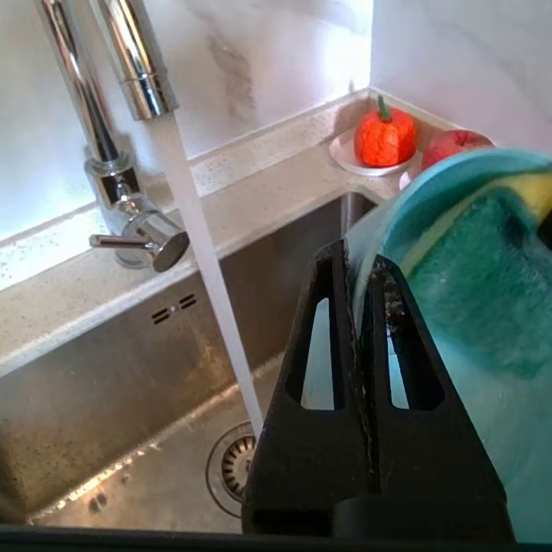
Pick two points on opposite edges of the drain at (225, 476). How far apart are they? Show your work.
Physical size ≈ 9.4 cm
Edges: (219, 506), (237, 425)
Size in the image = √((237 − 219)² + (506 − 425)²) = 83 px
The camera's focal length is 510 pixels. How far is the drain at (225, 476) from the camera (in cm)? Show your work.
Distance = focal length × physical size / size in the image = 510 × 9.4 / 83 = 57.8 cm
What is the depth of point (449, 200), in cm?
15.9
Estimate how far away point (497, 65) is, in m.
0.51
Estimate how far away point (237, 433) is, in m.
0.62
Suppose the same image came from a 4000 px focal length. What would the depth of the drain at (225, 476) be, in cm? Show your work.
Distance = focal length × physical size / size in the image = 4000 × 9.4 / 83 = 453.0 cm
